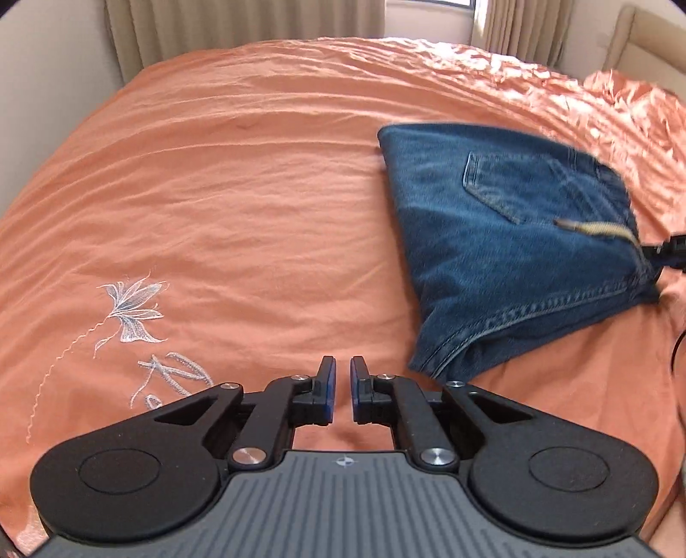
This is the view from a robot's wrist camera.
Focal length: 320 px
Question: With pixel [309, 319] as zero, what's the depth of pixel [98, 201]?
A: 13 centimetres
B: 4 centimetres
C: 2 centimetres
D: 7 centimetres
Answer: D

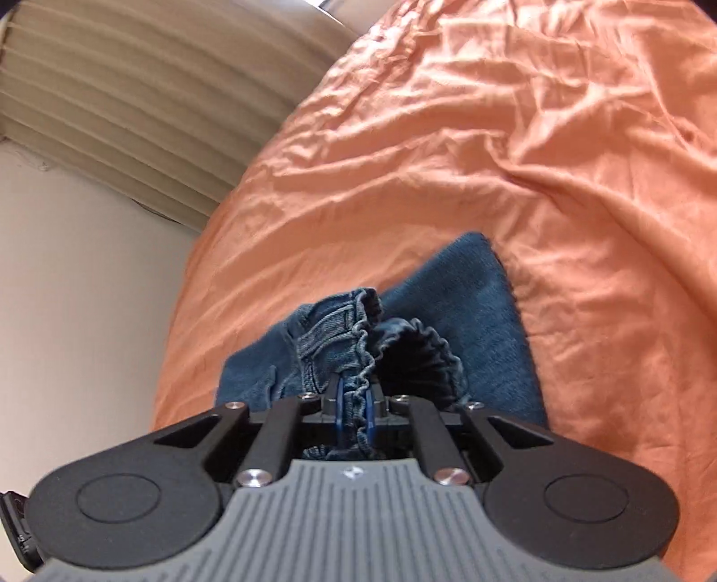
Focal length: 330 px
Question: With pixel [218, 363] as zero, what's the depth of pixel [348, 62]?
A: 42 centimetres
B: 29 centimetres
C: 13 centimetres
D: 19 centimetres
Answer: D

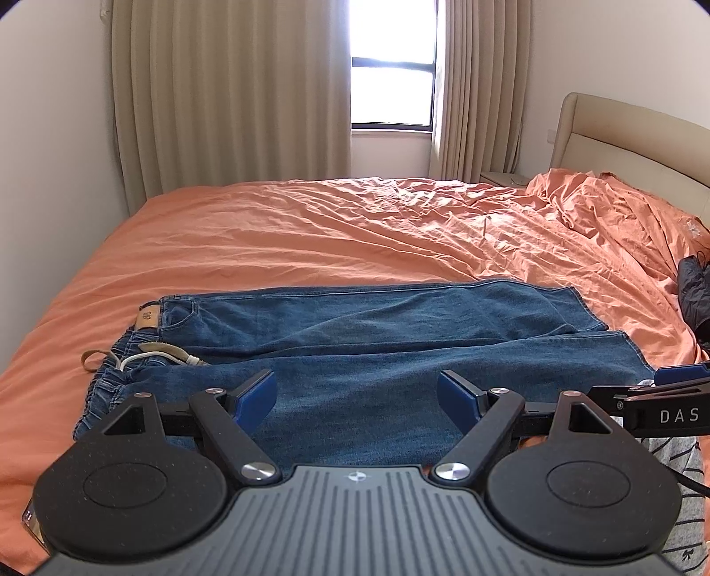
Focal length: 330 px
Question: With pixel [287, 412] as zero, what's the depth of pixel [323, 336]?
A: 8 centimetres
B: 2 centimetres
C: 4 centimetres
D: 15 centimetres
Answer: D

